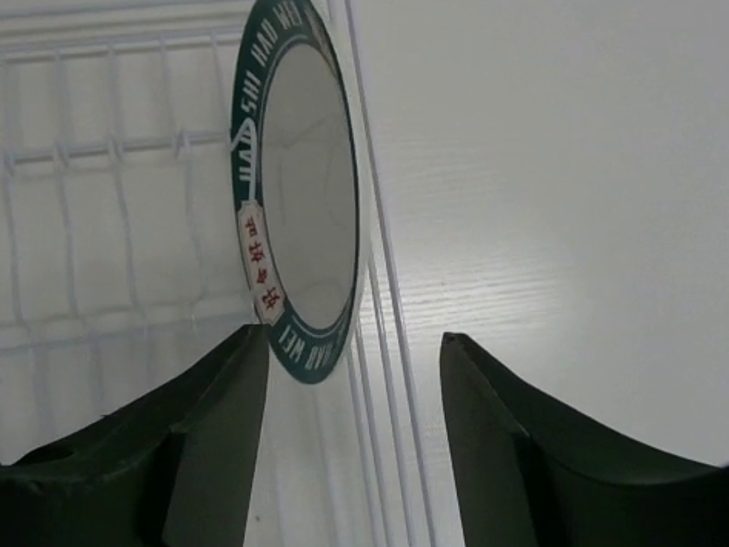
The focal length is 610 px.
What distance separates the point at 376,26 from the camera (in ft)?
1.30

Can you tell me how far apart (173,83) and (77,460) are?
13.57 inches

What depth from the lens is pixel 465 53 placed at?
1.324 feet

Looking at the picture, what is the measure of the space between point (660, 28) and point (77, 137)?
15.85 inches

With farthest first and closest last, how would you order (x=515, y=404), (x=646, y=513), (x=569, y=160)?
1. (x=569, y=160)
2. (x=515, y=404)
3. (x=646, y=513)

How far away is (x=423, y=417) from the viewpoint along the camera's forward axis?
0.38 m

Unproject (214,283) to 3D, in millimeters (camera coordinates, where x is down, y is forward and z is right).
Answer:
(6, 368, -91)

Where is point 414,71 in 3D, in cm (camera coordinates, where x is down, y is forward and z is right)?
(-13.4, 39.7, 3.3)

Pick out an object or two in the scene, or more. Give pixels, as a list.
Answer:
- upright dark-rimmed round plate [296, 235]
- blue-rimmed round plate [300, 189]

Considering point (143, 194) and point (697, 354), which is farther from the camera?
point (697, 354)

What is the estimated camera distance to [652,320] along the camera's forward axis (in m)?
0.41

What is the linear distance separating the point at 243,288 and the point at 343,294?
143mm

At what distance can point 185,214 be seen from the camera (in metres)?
0.37

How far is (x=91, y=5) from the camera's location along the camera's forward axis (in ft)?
1.21

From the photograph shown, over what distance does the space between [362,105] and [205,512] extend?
33.4 centimetres

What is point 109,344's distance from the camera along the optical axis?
35.7cm

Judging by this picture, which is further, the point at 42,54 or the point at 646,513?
the point at 42,54

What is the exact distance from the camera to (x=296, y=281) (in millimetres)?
303
